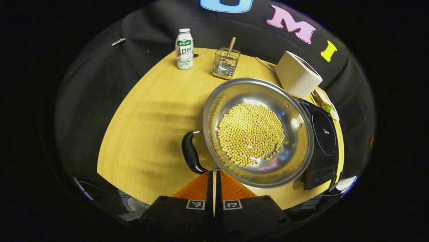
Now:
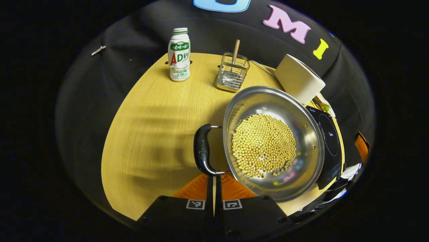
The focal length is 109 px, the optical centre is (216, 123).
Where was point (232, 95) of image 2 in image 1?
[221, 82]
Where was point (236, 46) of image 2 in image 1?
[232, 42]
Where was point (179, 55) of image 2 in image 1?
[183, 49]
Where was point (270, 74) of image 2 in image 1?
[271, 69]
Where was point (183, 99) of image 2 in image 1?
[183, 82]
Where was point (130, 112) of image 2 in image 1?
[141, 89]
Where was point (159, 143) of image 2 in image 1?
[157, 110]
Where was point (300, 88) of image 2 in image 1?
[295, 81]
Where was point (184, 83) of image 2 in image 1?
[187, 71]
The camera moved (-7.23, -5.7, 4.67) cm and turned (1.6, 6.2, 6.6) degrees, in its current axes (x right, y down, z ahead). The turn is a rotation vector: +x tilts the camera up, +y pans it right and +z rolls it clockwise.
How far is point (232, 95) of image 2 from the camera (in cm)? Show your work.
Same point in image 1: (221, 82)
Lens distortion: too large to triangulate
Depth by eye ≈ 29.9 cm
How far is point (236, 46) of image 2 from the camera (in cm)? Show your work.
Same point in image 1: (232, 42)
Lens distortion: too large to triangulate
Depth by eye ≈ 24.8 cm
